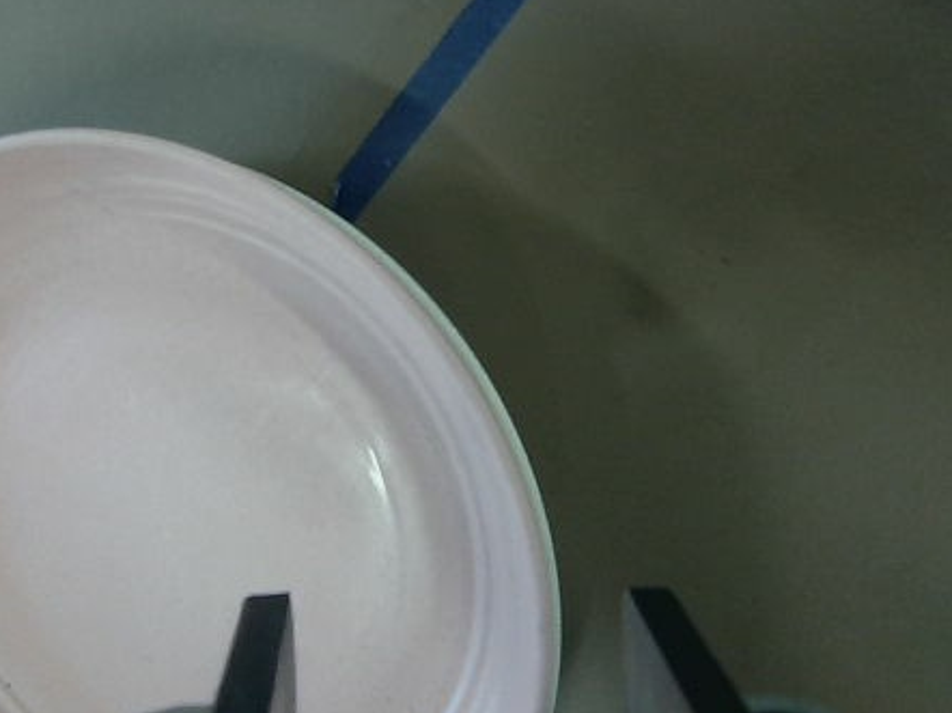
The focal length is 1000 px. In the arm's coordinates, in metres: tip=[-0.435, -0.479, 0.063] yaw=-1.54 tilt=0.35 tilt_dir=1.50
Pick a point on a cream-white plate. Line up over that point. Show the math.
Cream-white plate: at (117, 393)
Going straight down, the gripper lands at: (518, 552)
Error right in the image ≈ -0.107 m
Error up in the image ≈ 0.025 m
Image right, in the arm's axes = (cos(yaw), sin(yaw)) = (cos(-1.54), sin(-1.54)) = (0.031, -1.000)
Image up, in the arm's axes = (-sin(yaw), cos(yaw)) = (1.000, 0.031)
Move = error right * image right + error up * image up = -0.107 * (0.031, -1.000) + 0.025 * (1.000, 0.031) = (0.022, 0.108) m
New position = tip + move = (-0.435, -0.479) + (0.022, 0.108) = (-0.413, -0.371) m
Distance to move = sqrt(0.022^2 + 0.108^2) = 0.110 m
Lined up already (within 0.02 m)? 0.110 >= 0.02, so no
